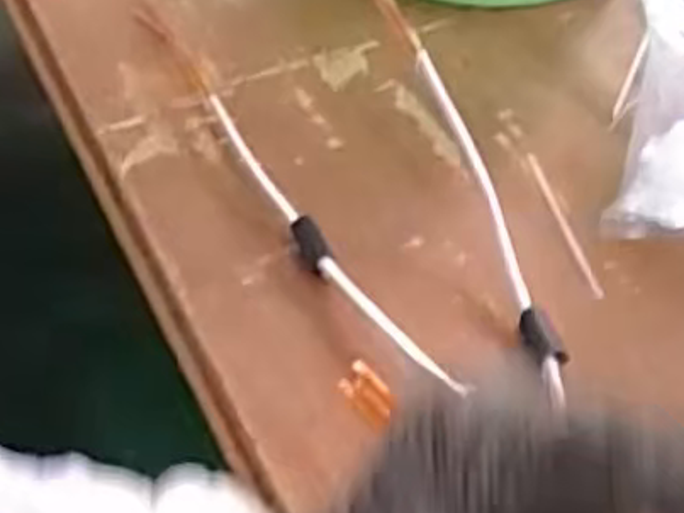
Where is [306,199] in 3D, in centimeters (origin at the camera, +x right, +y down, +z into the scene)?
(-1.9, -3.4, 65.7)

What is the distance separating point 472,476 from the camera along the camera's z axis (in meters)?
0.236

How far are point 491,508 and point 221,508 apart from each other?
0.366 ft

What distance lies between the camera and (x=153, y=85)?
2.393 feet

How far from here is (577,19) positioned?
0.767m

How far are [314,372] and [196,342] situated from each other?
6.3 centimetres

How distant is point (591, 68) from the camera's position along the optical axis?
71.1cm

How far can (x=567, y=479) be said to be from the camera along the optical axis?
226 mm

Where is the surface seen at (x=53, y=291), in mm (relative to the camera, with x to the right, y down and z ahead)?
(-365, 39, 1532)

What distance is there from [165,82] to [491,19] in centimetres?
22.8

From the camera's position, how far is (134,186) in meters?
0.668

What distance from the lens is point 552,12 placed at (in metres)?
0.773

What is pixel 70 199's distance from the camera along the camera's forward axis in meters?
1.612

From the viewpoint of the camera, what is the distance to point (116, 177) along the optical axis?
2.189 ft

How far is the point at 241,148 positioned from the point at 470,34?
0.641ft

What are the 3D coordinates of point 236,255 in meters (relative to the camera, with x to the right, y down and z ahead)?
(-0.055, -0.002, 0.623)

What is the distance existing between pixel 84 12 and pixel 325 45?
16.1 cm

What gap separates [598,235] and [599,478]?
1.353ft
